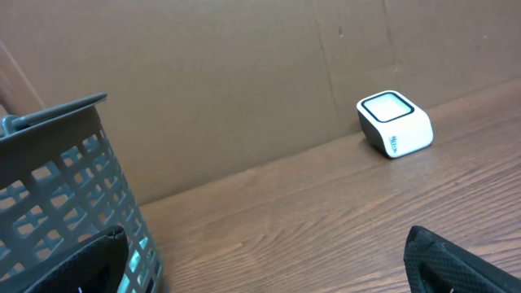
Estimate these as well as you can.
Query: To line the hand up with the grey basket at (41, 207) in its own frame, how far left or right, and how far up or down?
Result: 17.7 cm to the left, then 6.4 cm down
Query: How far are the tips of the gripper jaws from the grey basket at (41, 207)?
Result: approx 21.1 cm
